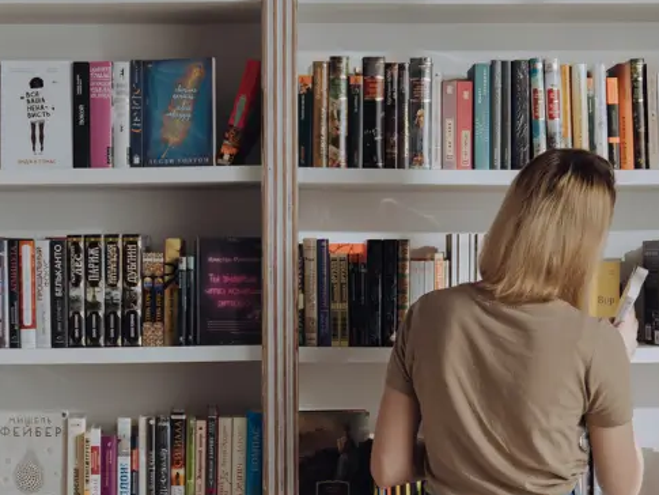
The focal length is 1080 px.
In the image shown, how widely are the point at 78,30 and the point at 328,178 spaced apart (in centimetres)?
74

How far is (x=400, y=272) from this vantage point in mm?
2350

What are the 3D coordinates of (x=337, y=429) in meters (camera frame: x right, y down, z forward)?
(0.02, 0.40, 2.41)

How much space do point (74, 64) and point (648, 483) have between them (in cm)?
167

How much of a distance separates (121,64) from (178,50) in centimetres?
26

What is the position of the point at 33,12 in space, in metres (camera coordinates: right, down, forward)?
(-0.68, -0.54, 2.43)

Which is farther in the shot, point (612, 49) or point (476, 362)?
point (612, 49)

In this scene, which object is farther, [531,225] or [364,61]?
[364,61]

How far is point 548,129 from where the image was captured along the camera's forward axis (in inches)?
94.1

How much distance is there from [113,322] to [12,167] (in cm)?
41

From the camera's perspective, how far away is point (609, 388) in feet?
6.21

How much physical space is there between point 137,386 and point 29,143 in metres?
0.65

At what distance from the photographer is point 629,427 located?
1.94m

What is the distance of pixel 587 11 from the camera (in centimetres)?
253

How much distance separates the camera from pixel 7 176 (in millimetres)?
2303

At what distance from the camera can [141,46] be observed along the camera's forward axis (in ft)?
8.42

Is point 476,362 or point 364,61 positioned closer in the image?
point 476,362

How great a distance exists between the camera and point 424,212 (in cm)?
260

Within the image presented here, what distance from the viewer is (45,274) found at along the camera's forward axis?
91.6 inches

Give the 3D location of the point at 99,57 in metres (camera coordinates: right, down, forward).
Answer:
(-0.55, -0.46, 2.56)

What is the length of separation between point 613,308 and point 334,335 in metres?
0.64
